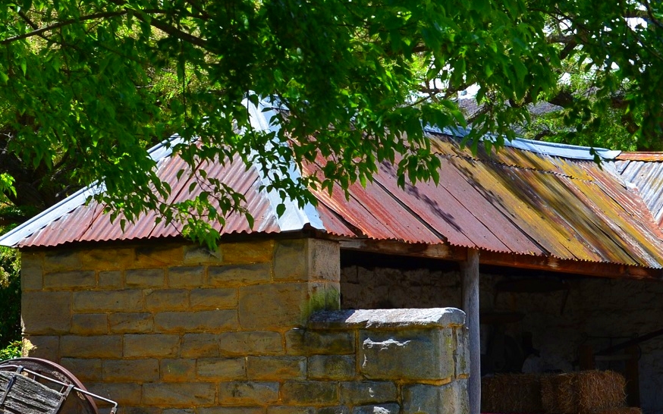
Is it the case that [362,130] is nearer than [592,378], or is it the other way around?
[362,130]

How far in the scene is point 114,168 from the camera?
737cm

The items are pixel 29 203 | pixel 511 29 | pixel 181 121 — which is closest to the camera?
pixel 511 29

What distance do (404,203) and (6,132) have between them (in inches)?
333

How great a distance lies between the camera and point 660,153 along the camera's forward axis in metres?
16.7

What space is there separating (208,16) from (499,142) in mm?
1450

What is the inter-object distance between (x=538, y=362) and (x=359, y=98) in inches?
419

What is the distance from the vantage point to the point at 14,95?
759 cm

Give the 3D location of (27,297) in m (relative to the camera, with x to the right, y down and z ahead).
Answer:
(-2.49, 0.74, 11.91)

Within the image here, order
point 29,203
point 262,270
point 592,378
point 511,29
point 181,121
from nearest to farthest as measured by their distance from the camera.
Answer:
point 511,29 → point 181,121 → point 262,270 → point 592,378 → point 29,203

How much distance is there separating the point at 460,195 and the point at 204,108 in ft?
20.0

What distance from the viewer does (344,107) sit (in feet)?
21.5

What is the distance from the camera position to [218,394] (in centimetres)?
1105

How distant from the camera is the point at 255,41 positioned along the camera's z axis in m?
6.36

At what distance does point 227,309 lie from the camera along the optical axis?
36.1ft

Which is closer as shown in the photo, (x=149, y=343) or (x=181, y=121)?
(x=181, y=121)

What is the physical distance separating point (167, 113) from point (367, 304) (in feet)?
20.9

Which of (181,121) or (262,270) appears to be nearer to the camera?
(181,121)

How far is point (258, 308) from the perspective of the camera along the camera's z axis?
10.9 m

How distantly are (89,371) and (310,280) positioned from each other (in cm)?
209

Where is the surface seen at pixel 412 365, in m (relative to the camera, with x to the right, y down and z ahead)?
(0.56, 1.11, 10.30)

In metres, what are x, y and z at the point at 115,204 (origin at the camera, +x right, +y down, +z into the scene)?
(-1.20, -0.02, 8.16)

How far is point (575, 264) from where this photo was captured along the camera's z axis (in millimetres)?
13135
